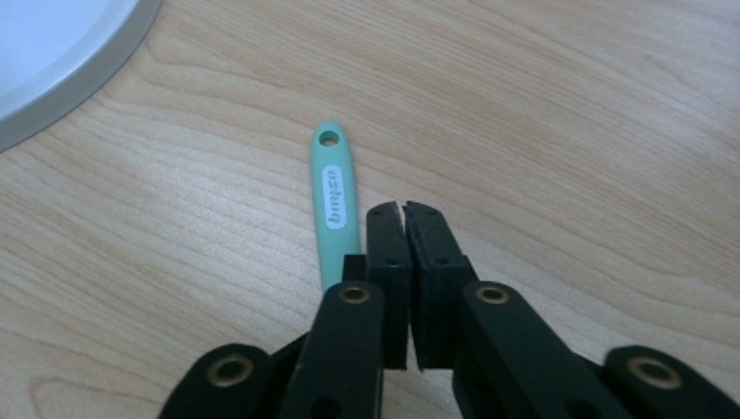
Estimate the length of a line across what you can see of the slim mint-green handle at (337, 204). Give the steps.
True size ≈ 1.4 cm
Endpoints: (315, 206), (355, 203)
Size in the image = √((355 - 315)² + (206 - 203)²) = 40 px
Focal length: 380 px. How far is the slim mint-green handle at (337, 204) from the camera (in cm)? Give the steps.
Depth = focal length × true size / size in the image = 380 × 1.4 / 40 = 13.3 cm
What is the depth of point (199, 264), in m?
0.128
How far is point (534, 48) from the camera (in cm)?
16.9
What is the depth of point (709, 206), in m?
0.140
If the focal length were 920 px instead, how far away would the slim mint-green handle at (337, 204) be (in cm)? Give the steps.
Depth = focal length × true size / size in the image = 920 × 1.4 / 40 = 32.2 cm
